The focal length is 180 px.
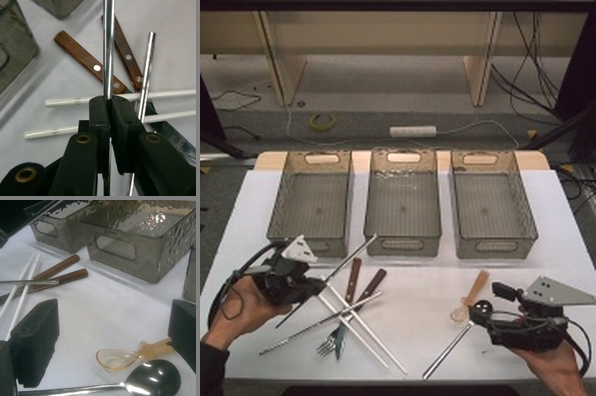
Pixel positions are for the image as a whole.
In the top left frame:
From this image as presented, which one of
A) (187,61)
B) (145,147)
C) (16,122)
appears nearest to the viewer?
(145,147)

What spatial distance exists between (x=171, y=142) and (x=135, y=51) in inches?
4.10

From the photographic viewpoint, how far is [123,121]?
79 millimetres

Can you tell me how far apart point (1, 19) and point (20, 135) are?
0.347 ft

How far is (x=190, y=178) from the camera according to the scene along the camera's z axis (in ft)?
0.164

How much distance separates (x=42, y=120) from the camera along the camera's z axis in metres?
0.177

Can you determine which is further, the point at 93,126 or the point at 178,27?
the point at 178,27

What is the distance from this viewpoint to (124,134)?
0.075 metres

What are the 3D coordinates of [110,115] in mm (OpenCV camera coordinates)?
(7, 10, 101)

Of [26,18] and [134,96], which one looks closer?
[134,96]

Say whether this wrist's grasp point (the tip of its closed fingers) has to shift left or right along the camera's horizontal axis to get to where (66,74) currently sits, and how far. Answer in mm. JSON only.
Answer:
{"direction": "left", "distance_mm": 41}

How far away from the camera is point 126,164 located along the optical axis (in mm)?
76

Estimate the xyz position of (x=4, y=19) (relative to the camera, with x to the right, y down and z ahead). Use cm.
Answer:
(-6.9, -5.8, 12.7)

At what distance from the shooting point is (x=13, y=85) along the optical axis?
185mm

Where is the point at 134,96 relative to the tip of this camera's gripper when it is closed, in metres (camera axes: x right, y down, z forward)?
(0.029, -0.008, 0.066)

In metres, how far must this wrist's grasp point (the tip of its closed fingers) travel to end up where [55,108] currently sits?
0.085

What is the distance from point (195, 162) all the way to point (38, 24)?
22.4 centimetres

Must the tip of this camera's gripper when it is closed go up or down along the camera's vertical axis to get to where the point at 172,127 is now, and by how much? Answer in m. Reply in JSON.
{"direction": "down", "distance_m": 0.022}

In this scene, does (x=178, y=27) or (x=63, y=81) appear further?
(x=178, y=27)

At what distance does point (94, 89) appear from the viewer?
188mm

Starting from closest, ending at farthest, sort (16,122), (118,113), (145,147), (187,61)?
(145,147), (118,113), (16,122), (187,61)

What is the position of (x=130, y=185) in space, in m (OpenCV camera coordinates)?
(0.030, 0.081, 0.164)

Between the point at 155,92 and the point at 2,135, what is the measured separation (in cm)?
15.9

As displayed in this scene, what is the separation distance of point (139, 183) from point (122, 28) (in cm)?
17.9

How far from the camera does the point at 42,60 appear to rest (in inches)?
7.64

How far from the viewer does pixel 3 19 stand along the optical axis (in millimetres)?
126

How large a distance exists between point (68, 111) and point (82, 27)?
10.1 centimetres
